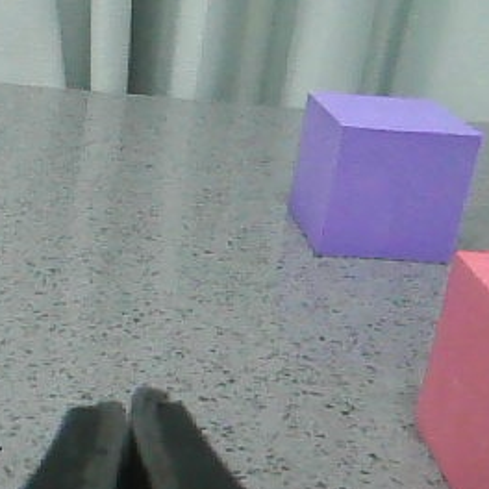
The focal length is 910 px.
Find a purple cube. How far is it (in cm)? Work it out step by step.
Position in the image: (384, 169)
Opposite edges: (295, 171), (469, 183)
Apparent size = √((469 - 295)² + (183 - 171)²) = 174 px
Real size ≈ 8.0 cm
Distance from the camera = focal length · real size / apparent size = 910 · 8.0 / 174 = 41.8 cm
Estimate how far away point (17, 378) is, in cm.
28.9
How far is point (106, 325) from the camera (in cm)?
32.6
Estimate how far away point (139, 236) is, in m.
0.407
